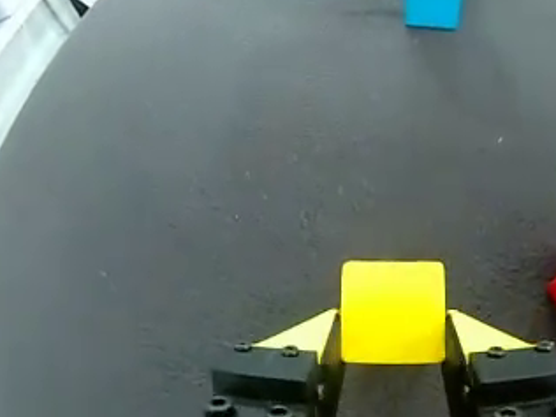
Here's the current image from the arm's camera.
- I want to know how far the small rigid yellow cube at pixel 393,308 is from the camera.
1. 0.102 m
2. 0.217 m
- 1. 0.102 m
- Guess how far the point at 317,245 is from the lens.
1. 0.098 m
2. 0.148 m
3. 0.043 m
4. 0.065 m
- 2. 0.148 m
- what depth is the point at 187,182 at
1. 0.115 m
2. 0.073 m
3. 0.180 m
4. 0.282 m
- 3. 0.180 m
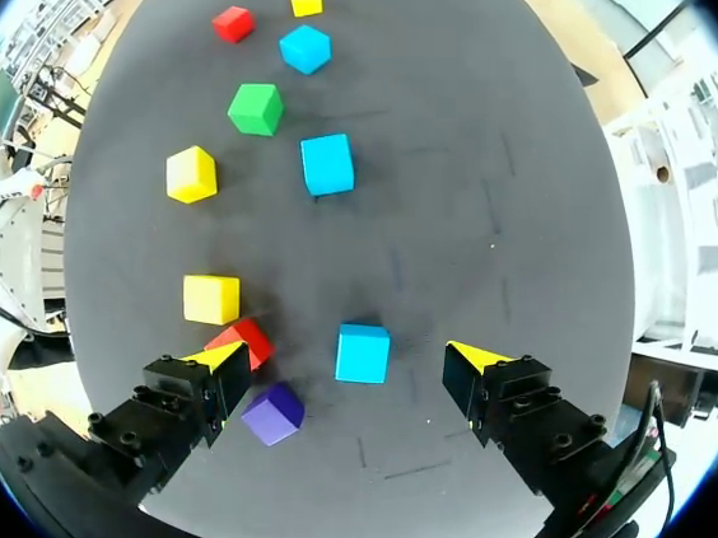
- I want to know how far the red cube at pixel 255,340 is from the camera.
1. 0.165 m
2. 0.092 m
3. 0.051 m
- 1. 0.165 m
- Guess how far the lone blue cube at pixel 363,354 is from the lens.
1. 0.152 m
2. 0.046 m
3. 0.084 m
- 1. 0.152 m
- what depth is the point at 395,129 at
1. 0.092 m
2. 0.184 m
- 2. 0.184 m
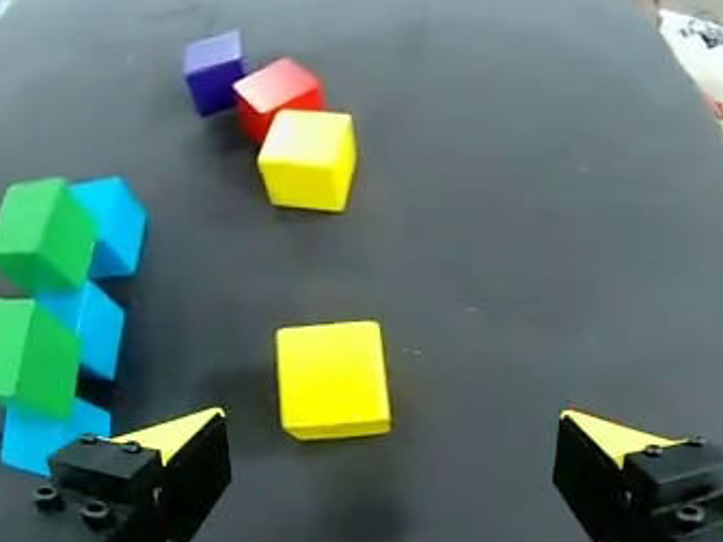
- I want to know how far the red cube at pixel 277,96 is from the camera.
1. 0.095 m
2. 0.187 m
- 2. 0.187 m
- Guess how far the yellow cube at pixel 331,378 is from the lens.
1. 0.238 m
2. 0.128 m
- 2. 0.128 m
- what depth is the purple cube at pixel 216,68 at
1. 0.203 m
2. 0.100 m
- 1. 0.203 m
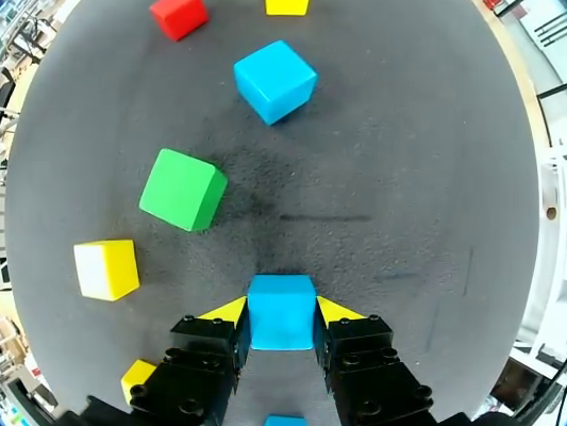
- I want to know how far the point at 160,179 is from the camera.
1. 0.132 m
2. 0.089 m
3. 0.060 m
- 2. 0.089 m
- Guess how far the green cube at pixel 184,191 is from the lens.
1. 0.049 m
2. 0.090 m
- 2. 0.090 m
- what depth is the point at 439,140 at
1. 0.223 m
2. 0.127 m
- 2. 0.127 m
